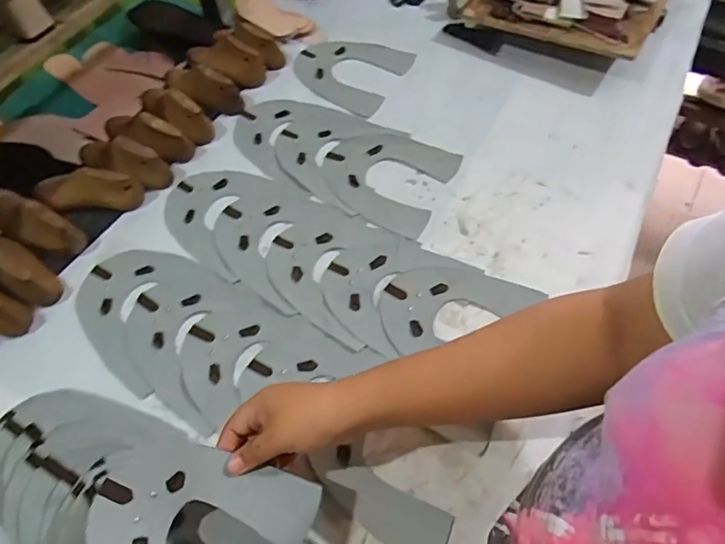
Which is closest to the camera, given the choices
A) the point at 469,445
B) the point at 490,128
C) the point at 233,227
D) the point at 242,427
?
the point at 242,427

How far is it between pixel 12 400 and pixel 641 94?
87.7 cm

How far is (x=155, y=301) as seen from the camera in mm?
549

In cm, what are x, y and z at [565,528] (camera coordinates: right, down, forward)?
(10.8, 13.6, 25.8)

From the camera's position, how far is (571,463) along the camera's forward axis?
29.1 centimetres

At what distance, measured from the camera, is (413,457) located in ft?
1.500

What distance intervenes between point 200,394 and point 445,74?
56.4 cm

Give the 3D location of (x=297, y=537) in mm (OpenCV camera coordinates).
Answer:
(-50, 204, 374)

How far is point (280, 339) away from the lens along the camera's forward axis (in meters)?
0.524

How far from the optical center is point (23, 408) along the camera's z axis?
0.483 meters

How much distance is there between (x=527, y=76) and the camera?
2.396 ft

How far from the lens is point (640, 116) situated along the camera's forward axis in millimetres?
678

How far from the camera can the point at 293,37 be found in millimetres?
779

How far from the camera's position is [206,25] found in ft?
3.433

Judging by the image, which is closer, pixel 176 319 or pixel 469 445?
pixel 469 445

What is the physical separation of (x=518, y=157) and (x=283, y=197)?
31.6 cm

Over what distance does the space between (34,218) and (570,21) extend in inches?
29.26

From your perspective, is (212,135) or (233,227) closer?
(233,227)

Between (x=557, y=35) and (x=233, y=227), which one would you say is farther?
(x=557, y=35)

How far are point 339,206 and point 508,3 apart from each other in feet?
1.379

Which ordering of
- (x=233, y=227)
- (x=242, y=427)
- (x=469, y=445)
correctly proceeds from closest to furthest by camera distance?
(x=242, y=427) < (x=469, y=445) < (x=233, y=227)

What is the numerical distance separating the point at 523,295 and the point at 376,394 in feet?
0.824

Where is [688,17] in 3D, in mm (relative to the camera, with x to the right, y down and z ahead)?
(516, -403, 772)
